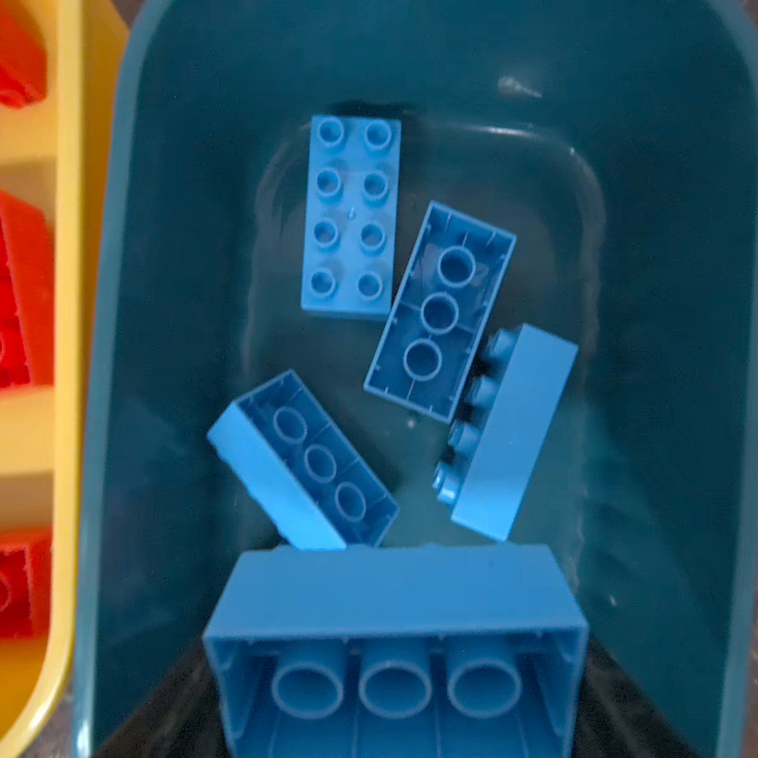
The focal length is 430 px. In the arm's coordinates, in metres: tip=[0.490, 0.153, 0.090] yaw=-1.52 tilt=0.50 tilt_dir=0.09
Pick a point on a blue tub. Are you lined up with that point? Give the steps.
Blue tub: pixel (593, 119)
Where the gripper would land: (388, 540)
Gap right in the image ≈ 0.071 m
Gap up in the image ≈ 0.139 m
Image right, in the arm's axes = (cos(yaw), sin(yaw)) = (cos(-1.52), sin(-1.52)) = (0.051, -0.999)
Image up, in the arm's axes = (-sin(yaw), cos(yaw)) = (0.999, 0.051)
Move = gap right * image right + gap up * image up = 0.071 * (0.051, -0.999) + 0.139 * (0.999, 0.051) = (0.142, -0.064) m
Goal = tip + move = (0.490, 0.153) + (0.142, -0.064) = (0.632, 0.089) m
Length of the move = sqrt(0.142^2 + (-0.064)^2) = 0.156 m
Lined up (within 0.02 m)? 0.156 >= 0.02, so no
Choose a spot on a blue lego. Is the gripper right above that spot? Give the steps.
Blue lego: pixel (302, 472)
Where the gripper would land: (388, 540)
Gap right in the image ≈ -0.028 m
Gap up in the image ≈ 0.025 m
Image right, in the arm's axes = (cos(yaw), sin(yaw)) = (cos(-1.52), sin(-1.52)) = (0.051, -0.999)
Image up, in the arm's axes = (-sin(yaw), cos(yaw)) = (0.999, 0.051)
Move = gap right * image right + gap up * image up = -0.028 * (0.051, -0.999) + 0.025 * (0.999, 0.051) = (0.024, 0.029) m
Goal = tip + move = (0.490, 0.153) + (0.024, 0.029) = (0.514, 0.182) m
Length of the move = sqrt(0.024^2 + 0.029^2) = 0.038 m
Lined up (within 0.02 m)? 0.038 >= 0.02, so no
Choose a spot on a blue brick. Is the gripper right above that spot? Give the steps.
Blue brick: pixel (463, 251)
Where the gripper would land: (388, 540)
Gap right in the image ≈ 0.025 m
Gap up in the image ≈ 0.095 m
Image right, in the arm's axes = (cos(yaw), sin(yaw)) = (cos(-1.52), sin(-1.52)) = (0.051, -0.999)
Image up, in the arm's axes = (-sin(yaw), cos(yaw)) = (0.999, 0.051)
Move = gap right * image right + gap up * image up = 0.025 * (0.051, -0.999) + 0.095 * (0.999, 0.051) = (0.096, -0.020) m
Goal = tip + move = (0.490, 0.153) + (0.096, -0.020) = (0.586, 0.133) m
Length of the move = sqrt(0.096^2 + (-0.020)^2) = 0.098 m
Lined up (within 0.02 m)? 0.098 >= 0.02, so no
